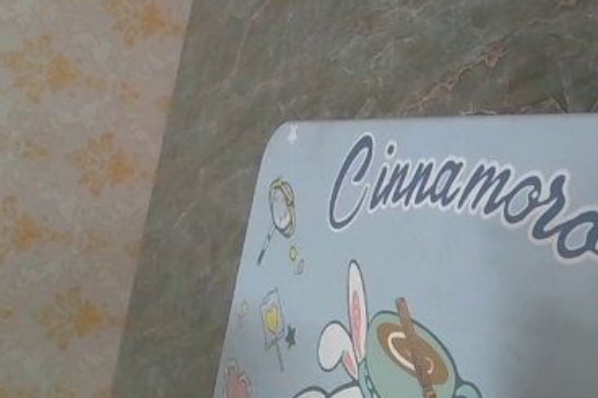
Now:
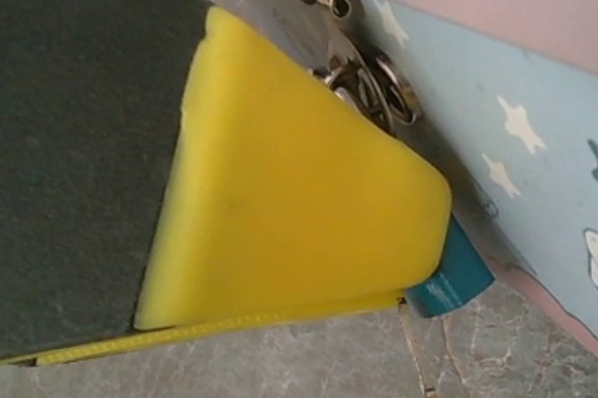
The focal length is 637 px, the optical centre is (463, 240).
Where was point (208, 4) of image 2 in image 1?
moved
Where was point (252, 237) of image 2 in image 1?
out of view
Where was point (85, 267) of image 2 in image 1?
out of view
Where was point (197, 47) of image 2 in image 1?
out of view
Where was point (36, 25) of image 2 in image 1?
out of view
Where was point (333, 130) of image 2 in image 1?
out of view
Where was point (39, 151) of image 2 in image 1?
out of view
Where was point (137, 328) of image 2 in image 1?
out of view
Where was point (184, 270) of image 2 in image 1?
out of view
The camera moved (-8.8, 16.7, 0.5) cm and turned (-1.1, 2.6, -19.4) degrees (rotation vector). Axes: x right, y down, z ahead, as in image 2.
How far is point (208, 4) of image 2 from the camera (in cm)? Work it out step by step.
Same point in image 1: it moved, so can't triangulate
Estimated depth ≈ 6.4 cm
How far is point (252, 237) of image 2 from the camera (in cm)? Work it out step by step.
Same point in image 1: out of view, so can't triangulate
Estimated depth ≈ 6.5 cm
